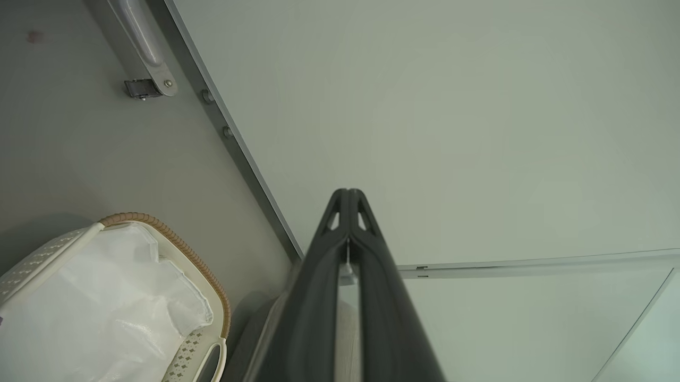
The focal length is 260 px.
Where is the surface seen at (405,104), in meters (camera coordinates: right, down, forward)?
(0.137, -0.166, 0.558)

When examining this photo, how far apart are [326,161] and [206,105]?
0.35 meters

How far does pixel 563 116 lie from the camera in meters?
0.51

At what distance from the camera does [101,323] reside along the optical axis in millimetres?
349

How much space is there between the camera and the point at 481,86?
509mm

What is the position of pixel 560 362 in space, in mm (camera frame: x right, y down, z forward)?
(944, 787, 1054)

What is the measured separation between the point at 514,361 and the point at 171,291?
4.543ft

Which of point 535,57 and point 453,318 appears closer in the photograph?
point 535,57

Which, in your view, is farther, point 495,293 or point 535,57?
point 495,293

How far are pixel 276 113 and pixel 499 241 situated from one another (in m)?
0.70

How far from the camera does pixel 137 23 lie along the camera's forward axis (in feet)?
1.38

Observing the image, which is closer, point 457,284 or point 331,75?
point 331,75

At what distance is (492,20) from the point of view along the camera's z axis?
1.454 feet

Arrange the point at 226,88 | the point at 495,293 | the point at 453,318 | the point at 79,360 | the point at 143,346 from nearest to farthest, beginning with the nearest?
the point at 79,360
the point at 143,346
the point at 226,88
the point at 495,293
the point at 453,318

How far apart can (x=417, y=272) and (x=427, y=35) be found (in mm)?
711

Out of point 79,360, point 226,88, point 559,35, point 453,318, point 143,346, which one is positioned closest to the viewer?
point 79,360

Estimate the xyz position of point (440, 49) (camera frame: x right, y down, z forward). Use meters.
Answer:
(0.187, -0.250, 0.486)

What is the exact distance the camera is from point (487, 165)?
604 millimetres

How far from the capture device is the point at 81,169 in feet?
1.30

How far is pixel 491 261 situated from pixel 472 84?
0.56m

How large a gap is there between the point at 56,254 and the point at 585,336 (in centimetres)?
148.2

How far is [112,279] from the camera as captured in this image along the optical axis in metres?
0.37

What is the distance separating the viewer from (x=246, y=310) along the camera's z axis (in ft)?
2.34
